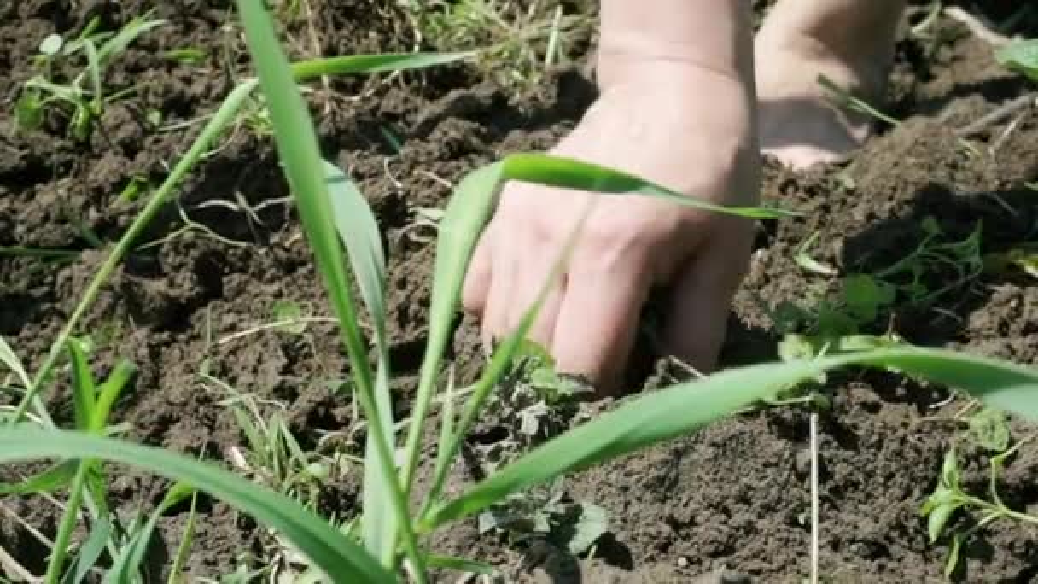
As for the green leaf near 374,301 and the weed near 883,289, the farther away is the weed.
Going straight from the green sprout near 967,502 to the weed near 883,289 covers 5.6in.
In this photo, of point 936,335 and the plant stem near 174,180, the one closer to the camera is the plant stem near 174,180.
The green sprout near 967,502 sits 37.5in from the camera.
